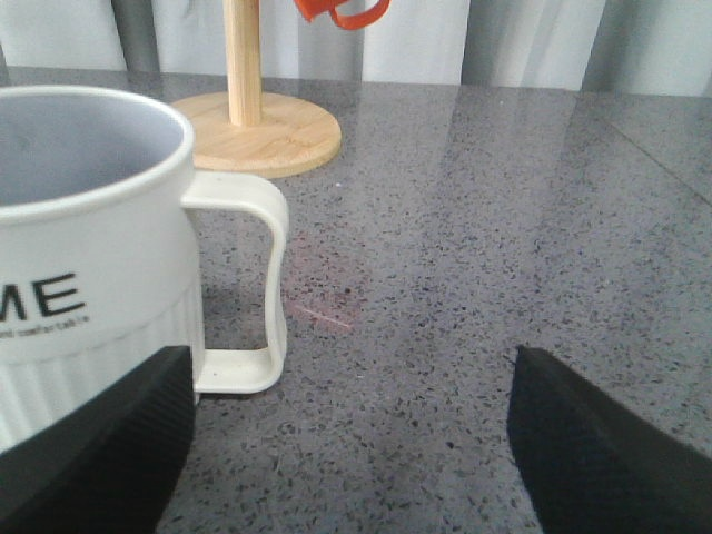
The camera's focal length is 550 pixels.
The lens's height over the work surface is 16cm.
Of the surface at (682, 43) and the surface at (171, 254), the surface at (682, 43) is lower.
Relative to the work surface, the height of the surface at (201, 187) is 9cm.
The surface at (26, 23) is 3cm above the work surface.
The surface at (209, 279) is 0cm above the work surface.
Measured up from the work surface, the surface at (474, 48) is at 3cm.
